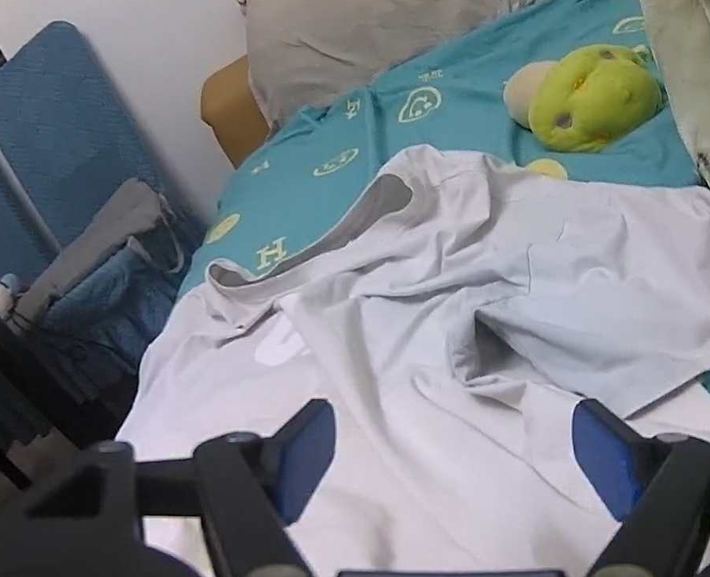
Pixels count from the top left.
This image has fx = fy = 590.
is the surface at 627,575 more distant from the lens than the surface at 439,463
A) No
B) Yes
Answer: A) No
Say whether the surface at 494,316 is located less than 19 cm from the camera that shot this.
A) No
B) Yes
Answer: A) No
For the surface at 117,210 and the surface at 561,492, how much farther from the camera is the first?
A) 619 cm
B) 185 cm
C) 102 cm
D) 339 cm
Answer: C) 102 cm
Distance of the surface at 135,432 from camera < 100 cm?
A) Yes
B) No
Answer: A) Yes
